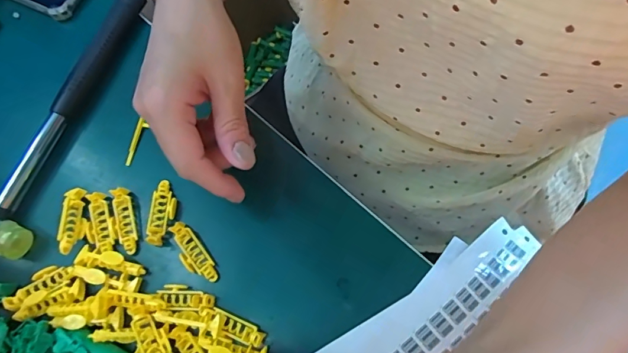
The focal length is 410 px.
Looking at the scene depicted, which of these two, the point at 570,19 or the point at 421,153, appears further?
the point at 421,153

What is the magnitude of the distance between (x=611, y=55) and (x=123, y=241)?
306 millimetres

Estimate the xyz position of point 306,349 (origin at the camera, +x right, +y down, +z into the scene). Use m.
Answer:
(-0.006, 0.119, 0.280)

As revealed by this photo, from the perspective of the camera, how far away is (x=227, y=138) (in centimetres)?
24.7

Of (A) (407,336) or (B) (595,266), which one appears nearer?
(B) (595,266)

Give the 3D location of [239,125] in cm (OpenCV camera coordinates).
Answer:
(-4.5, -3.1, 25.0)

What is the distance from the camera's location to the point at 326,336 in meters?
0.282

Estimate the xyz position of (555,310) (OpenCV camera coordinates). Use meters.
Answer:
(0.121, 0.067, 0.204)

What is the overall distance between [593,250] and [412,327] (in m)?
0.120

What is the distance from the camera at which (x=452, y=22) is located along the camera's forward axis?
0.648 feet

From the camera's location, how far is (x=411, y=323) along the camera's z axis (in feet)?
0.921

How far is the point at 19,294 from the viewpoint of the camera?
0.283 m

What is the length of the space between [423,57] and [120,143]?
0.887 ft

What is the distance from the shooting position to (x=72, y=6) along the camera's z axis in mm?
369

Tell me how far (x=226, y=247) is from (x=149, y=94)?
0.435 feet

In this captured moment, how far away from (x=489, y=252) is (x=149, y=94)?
0.261 m

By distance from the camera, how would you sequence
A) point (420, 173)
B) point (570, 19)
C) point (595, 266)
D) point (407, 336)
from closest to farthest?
1. point (570, 19)
2. point (595, 266)
3. point (407, 336)
4. point (420, 173)

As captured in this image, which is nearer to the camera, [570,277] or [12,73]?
[570,277]

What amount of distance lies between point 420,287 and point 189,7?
236 mm

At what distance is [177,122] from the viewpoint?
23.1 cm

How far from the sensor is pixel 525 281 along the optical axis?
0.234 meters

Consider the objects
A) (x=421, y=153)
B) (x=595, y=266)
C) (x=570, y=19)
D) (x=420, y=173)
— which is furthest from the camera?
(x=420, y=173)

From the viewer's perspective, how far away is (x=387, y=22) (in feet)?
0.761
